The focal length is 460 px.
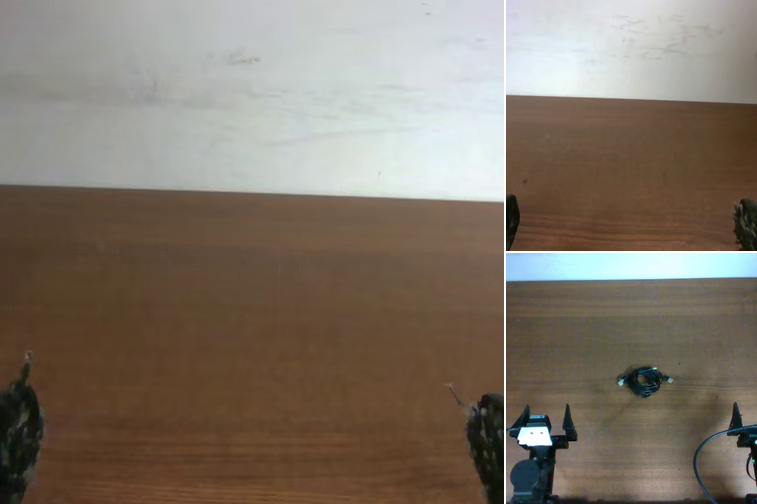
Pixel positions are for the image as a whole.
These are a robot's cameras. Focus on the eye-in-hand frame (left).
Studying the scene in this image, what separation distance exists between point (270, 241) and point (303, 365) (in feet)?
0.641

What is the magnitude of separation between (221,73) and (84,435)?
43.3 cm

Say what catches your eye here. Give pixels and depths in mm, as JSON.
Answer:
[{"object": "white wall", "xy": [264, 84], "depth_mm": 559}]

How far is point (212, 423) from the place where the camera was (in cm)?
29.7

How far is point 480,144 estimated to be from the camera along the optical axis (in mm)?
579

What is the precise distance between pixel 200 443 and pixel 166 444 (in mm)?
22

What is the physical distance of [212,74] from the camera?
1.826 ft

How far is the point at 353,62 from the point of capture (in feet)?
1.770

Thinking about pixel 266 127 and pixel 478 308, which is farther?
pixel 266 127

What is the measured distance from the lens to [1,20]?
1.769ft

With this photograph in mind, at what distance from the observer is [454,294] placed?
42.6 centimetres

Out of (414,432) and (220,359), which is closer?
(414,432)

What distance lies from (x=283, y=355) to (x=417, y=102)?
38.2cm

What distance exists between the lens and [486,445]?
9.0cm

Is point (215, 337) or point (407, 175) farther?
point (407, 175)

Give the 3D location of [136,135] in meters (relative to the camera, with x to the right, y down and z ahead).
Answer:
(-0.151, -0.154, 0.602)

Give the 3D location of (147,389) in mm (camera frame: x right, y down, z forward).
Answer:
(-73, 97, 322)

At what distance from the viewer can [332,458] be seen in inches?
10.84
